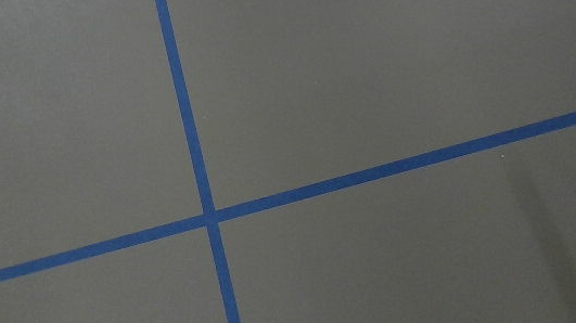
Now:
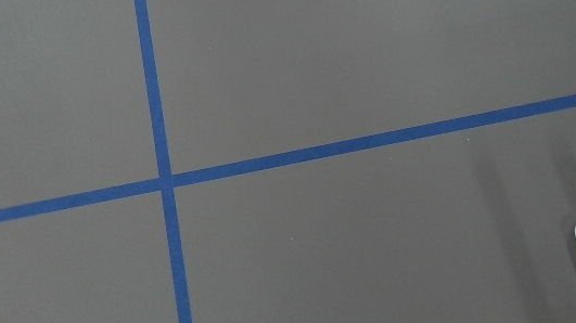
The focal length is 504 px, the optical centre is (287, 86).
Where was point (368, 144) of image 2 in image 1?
[402, 168]
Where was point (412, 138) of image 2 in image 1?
[446, 158]
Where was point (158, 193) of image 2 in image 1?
[204, 229]
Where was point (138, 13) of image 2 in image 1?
[170, 57]
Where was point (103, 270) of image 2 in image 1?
[160, 305]
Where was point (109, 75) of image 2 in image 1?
[148, 119]
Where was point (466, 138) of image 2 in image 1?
[501, 154]
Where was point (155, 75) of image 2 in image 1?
[192, 115]
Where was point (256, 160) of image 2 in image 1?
[294, 191]
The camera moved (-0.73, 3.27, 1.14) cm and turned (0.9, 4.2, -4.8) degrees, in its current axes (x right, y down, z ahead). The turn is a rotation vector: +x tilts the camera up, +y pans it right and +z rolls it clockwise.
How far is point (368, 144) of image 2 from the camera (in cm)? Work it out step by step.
In image 1: (402, 168)
Lens distortion: small
Without the rotation = (402, 168) rotated by (-0.9, -4.2, 4.8) degrees = (357, 183)
Disparity in y = 183 - 144 = 39 px
Pixels from centre = 183 - 86 = 97 px
Depth = (focal length × move down - pixels from centre × move ahead) / disparity = (504 × 3.27 - 97 × 1.14) / 39 = (1648.08 - 110.58) / 39 = 1537.5 / 39 = 39.4 cm
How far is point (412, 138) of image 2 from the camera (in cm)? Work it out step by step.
In image 1: (446, 158)
Lens distortion: small
Without the rotation = (446, 158) rotated by (-0.9, -4.2, 4.8) degrees = (400, 176)
Disparity in y = 176 - 138 = 38 px
Pixels from centre = 176 - 86 = 90 px
Depth = (focal length × move down - pixels from centre × move ahead) / disparity = (504 × 3.27 - 90 × 1.14) / 38 = (1648.08 - 102.6) / 38 = 1545.48 / 38 = 40.7 cm
